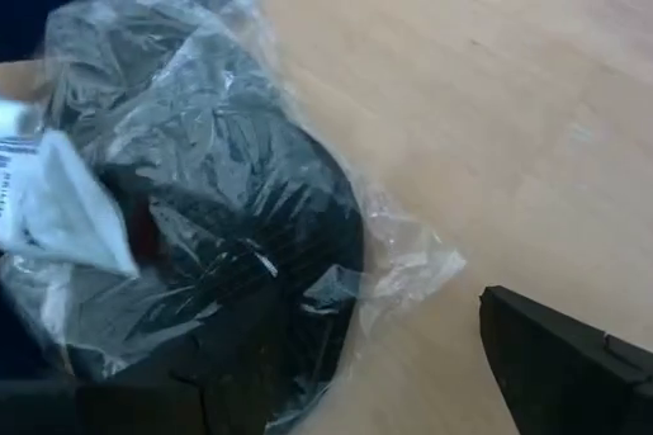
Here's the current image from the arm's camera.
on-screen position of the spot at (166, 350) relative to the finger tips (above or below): Below.
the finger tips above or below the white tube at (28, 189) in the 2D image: Below.
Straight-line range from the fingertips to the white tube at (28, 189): 101 millimeters.
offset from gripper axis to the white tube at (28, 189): Left: 97 millimeters, then up: 27 millimeters.
